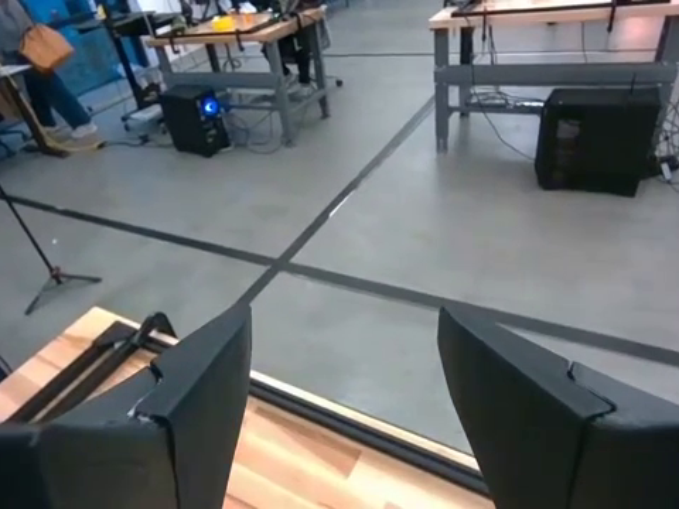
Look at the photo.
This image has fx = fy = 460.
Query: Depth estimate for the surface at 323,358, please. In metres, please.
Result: 1.92 m
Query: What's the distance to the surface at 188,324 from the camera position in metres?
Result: 2.19 m
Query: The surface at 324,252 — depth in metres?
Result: 2.52 m
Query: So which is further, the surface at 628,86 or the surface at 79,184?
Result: the surface at 79,184
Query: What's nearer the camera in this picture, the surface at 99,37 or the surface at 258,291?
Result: the surface at 258,291
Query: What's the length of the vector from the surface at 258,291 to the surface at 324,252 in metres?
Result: 0.44 m
